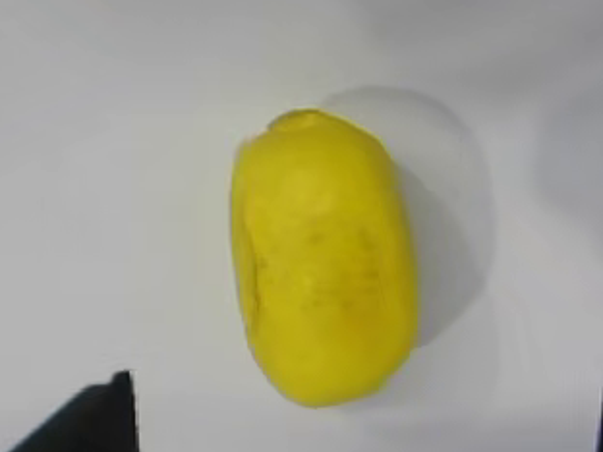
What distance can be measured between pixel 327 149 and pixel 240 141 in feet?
0.136

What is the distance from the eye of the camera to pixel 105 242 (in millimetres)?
249

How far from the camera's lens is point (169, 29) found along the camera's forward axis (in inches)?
9.24

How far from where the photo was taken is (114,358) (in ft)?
0.833

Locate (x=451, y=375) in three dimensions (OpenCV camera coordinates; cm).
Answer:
(4.1, 4.1, 25.4)

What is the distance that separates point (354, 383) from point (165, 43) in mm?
95

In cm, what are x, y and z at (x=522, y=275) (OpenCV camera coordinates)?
(5.9, 1.3, 24.7)

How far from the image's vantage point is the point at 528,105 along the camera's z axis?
23.9cm

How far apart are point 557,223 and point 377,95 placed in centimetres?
5.8

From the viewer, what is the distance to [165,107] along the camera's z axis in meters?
0.239

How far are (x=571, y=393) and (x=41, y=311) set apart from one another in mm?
143

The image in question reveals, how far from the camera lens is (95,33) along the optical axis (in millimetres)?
236

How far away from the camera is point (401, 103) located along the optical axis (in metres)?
0.237

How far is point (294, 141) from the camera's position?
0.205 meters

